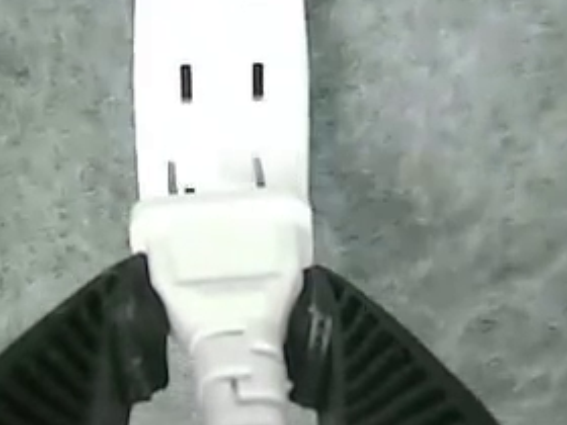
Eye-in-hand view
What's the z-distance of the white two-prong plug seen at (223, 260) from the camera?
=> Around 13.1 centimeters.
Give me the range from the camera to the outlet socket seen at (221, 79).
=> Depth: 14.0 centimeters.
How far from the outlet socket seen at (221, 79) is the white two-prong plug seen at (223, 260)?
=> The distance is about 2.8 centimeters.
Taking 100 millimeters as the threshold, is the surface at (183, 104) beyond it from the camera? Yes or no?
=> yes
